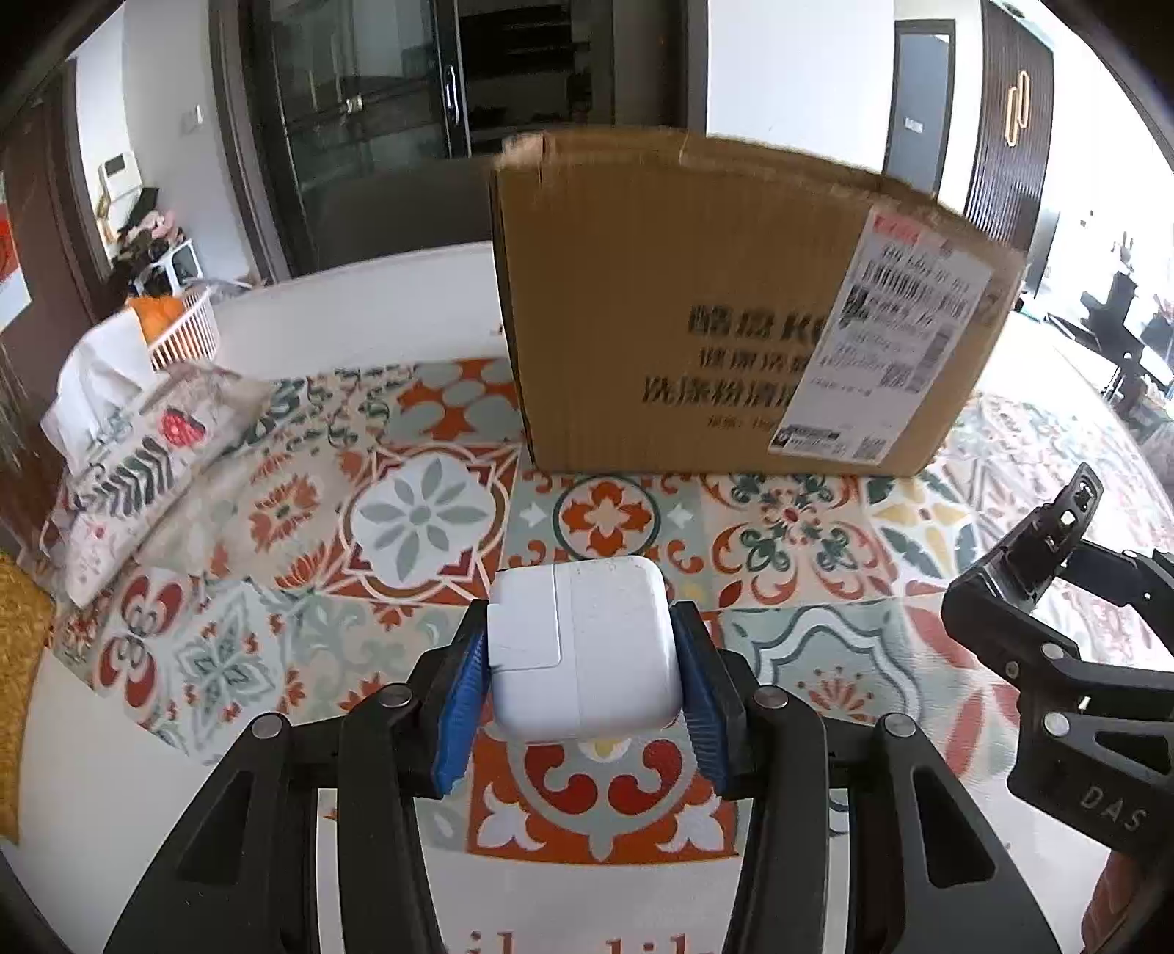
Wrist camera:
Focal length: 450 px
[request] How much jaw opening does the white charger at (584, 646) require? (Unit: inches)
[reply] 1.7
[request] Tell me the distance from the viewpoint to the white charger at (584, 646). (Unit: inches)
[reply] 3.8
